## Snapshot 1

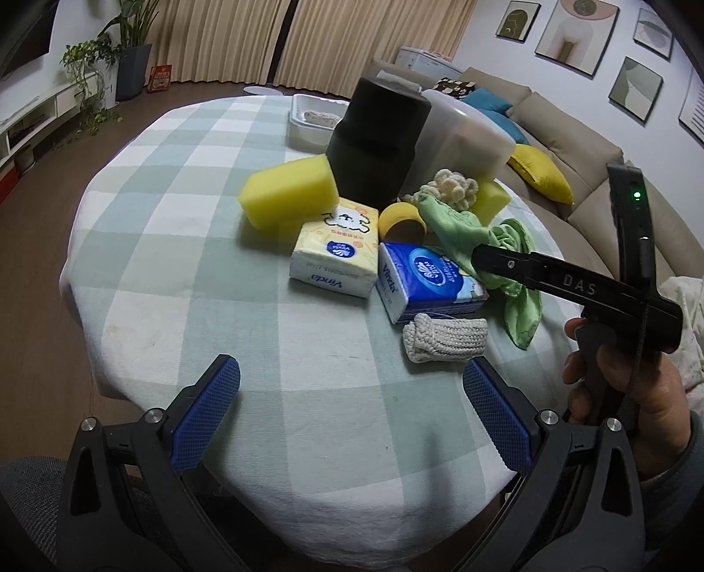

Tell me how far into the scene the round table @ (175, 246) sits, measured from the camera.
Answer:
about 6.1 inches
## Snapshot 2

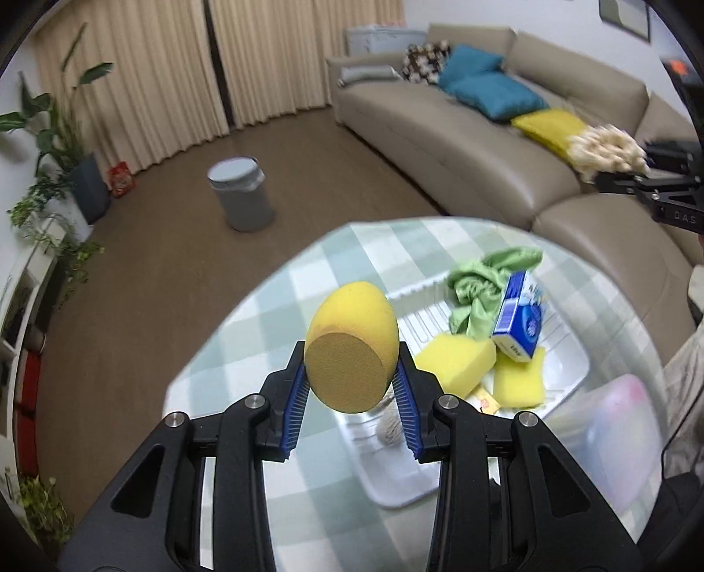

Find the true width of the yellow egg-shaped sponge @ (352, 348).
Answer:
about 1.4 inches
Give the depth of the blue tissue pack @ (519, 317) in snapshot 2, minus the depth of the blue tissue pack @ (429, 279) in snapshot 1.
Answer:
1.5 inches
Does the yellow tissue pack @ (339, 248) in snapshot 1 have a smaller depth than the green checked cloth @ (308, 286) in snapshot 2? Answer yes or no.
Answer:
yes
